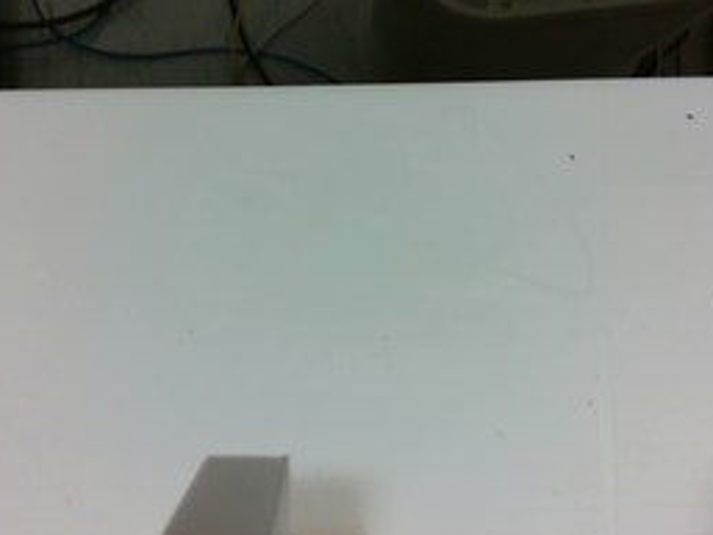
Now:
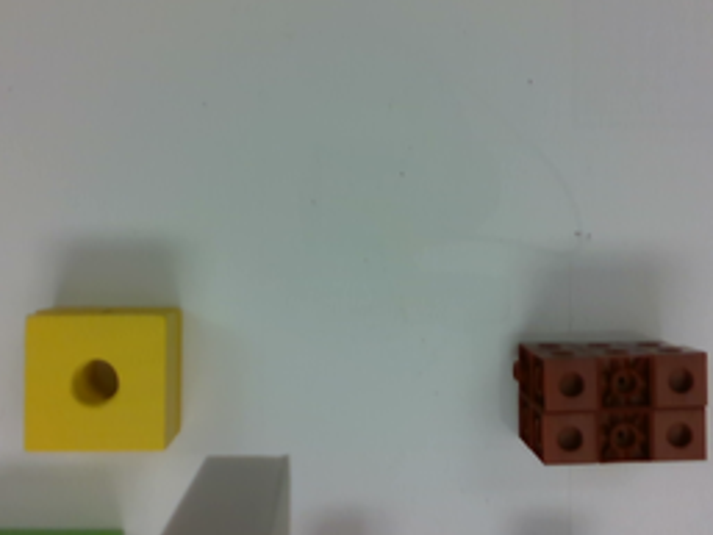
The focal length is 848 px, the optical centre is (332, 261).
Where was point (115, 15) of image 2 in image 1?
[294, 256]
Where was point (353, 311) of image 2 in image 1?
out of view
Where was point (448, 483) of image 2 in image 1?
out of view
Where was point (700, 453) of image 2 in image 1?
out of view
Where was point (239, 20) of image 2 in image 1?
[418, 256]
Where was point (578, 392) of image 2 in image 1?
out of view
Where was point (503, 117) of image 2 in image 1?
[689, 344]
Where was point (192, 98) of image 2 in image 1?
[373, 335]
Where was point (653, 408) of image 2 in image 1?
out of view
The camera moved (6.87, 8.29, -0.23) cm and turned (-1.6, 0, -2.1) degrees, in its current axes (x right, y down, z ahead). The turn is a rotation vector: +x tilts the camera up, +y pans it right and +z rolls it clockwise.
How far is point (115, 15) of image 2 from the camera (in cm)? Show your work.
Match in image 1: (294, 256)
Lens distortion: small
Corrected for the turn = (294, 256) rotated by (1.6, 0, 2.1) degrees = (295, 231)
Parallax in y = 231 - 15 = 216 px
Pixels from centre = 231 - 261 = -30 px
Depth = (focal length * move down - pixels from centre * move ahead) / parallax = (848 * 8.29 - (-30) * (-0.23)) / 216 = (7029.92 - 6.9) / 216 = 7023.02 / 216 = 32.5 cm
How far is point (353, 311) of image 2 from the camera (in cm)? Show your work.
Match in image 1: out of view, so can't triangulate
Depth: about 33.2 cm
